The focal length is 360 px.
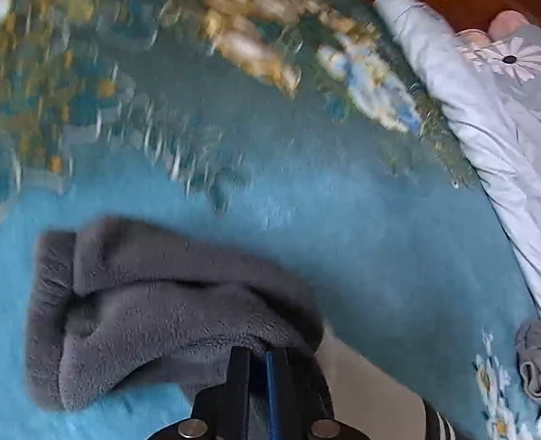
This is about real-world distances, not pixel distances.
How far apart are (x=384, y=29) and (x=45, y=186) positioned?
711 mm

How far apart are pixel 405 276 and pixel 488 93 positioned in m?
0.489

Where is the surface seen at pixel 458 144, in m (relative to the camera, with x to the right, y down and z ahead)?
(0.320, -0.135, 0.553)

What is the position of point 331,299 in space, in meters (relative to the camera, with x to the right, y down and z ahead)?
(0.039, 0.051, 0.227)

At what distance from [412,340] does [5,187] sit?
0.286 m

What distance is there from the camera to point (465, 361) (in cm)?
28.6

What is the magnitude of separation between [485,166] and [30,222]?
1.950ft

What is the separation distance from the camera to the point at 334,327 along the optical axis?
21.7 cm

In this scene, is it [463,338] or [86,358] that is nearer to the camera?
[86,358]

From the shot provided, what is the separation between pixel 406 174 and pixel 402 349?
203mm

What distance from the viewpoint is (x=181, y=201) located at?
0.198 m

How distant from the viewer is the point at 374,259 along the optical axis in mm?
272

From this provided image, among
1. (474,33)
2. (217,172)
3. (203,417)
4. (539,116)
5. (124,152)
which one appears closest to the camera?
(203,417)

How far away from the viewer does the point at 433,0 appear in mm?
752

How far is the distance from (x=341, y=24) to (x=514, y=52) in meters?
0.616

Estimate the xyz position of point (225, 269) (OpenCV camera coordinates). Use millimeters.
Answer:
(-18, 20, 144)

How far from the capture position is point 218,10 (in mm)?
337

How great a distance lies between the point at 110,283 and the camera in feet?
0.423

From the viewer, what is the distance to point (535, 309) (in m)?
0.449

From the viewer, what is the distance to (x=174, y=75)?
249 millimetres

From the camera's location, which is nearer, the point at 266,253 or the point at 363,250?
the point at 266,253

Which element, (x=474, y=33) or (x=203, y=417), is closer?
(x=203, y=417)

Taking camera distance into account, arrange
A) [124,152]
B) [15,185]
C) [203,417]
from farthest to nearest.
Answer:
[124,152] → [15,185] → [203,417]
